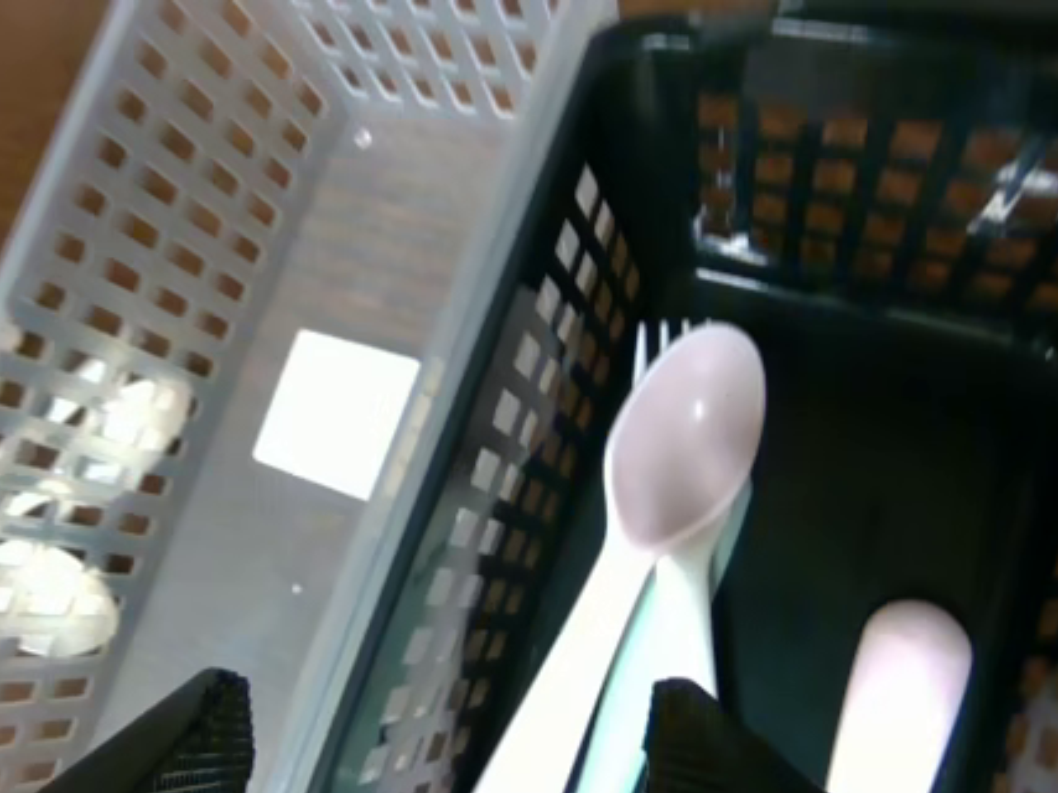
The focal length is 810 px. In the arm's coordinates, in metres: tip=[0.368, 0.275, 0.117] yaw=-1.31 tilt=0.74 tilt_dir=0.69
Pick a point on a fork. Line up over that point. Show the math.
Fork: pixel (667, 643)
Going straight down, the gripper lands at: (609, 686)
Offset right in the image ≈ 0.014 m
Offset up in the image ≈ 0.011 m
Image right, in the arm's axes = (cos(yaw), sin(yaw)) = (cos(-1.31), sin(-1.31)) = (0.258, -0.966)
Image up, in the arm's axes = (-sin(yaw), cos(yaw)) = (0.966, 0.258)
Move = offset right * image right + offset up * image up = 0.014 * (0.258, -0.966) + 0.011 * (0.966, 0.258) = (0.014, -0.011) m
Target = tip + move = (0.368, 0.275) + (0.014, -0.011) = (0.382, 0.264) m
Length of the move = sqrt(0.014^2 + (-0.011)^2) = 0.018 m
Lined up to begin with (within 0.02 m)? 0.018 < 0.02, so yes
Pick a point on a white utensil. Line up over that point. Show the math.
White utensil: pixel (685, 432)
Going straight down, the gripper lands at: (609, 686)
Offset right in the image ≈ 0.022 m
Offset up in the image ≈ 0.060 m
Image right, in the arm's axes = (cos(yaw), sin(yaw)) = (cos(-1.31), sin(-1.31)) = (0.258, -0.966)
Image up, in the arm's axes = (-sin(yaw), cos(yaw)) = (0.966, 0.258)
Move = offset right * image right + offset up * image up = 0.022 * (0.258, -0.966) + 0.060 * (0.966, 0.258) = (0.064, -0.006) m
Target = tip + move = (0.368, 0.275) + (0.064, -0.006) = (0.432, 0.269) m
Length of the move = sqrt(0.064^2 + (-0.006)^2) = 0.064 m
Lined up to begin with (within 0.02 m)? 0.064 >= 0.02, so no
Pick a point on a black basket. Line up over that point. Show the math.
Black basket: pixel (932, 199)
Going straight down, the gripper lands at: (609, 686)
Offset right in the image ≈ 0.075 m
Offset up in the image ≈ 0.097 m
Image right, in the arm's axes = (cos(yaw), sin(yaw)) = (cos(-1.31), sin(-1.31)) = (0.258, -0.966)
Image up, in the arm's axes = (-sin(yaw), cos(yaw)) = (0.966, 0.258)
Move = offset right * image right + offset up * image up = 0.075 * (0.258, -0.966) + 0.097 * (0.966, 0.258) = (0.113, -0.047) m
Target = tip + move = (0.368, 0.275) + (0.113, -0.047) = (0.481, 0.228) m
Length of the move = sqrt(0.113^2 + (-0.047)^2) = 0.122 m
Lined up to begin with (within 0.02 m)? 0.122 >= 0.02, so no
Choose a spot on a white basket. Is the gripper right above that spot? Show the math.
White basket: pixel (194, 234)
Going straight down, the gripper lands at: (609, 686)
Offset right in the image ≈ -0.111 m
Offset up in the image ≈ 0.127 m
Image right, in the arm's axes = (cos(yaw), sin(yaw)) = (cos(-1.31), sin(-1.31)) = (0.258, -0.966)
Image up, in the arm's axes = (-sin(yaw), cos(yaw)) = (0.966, 0.258)
Move = offset right * image right + offset up * image up = -0.111 * (0.258, -0.966) + 0.127 * (0.966, 0.258) = (0.094, 0.140) m
Target = tip + move = (0.368, 0.275) + (0.094, 0.140) = (0.462, 0.415) m
Length of the move = sqrt(0.094^2 + 0.140^2) = 0.169 m
Lined up (within 0.02 m)? 0.169 >= 0.02, so no
